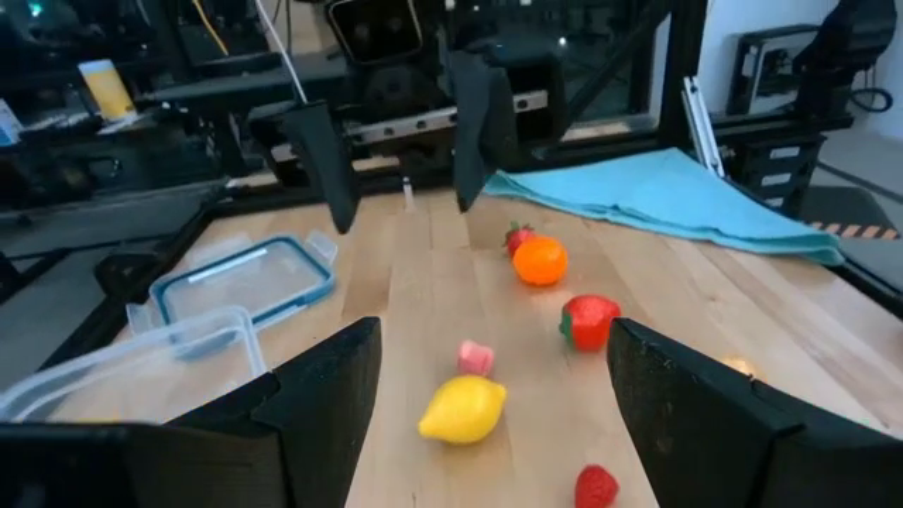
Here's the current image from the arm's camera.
**From the wrist camera view, how far is the orange toy fruit located at column 541, row 254 from the fingertips?**
34.7 centimetres

**From the wrist camera view, how far is the red strawberry located at column 597, row 484 from the fingertips?**
20.2 centimetres

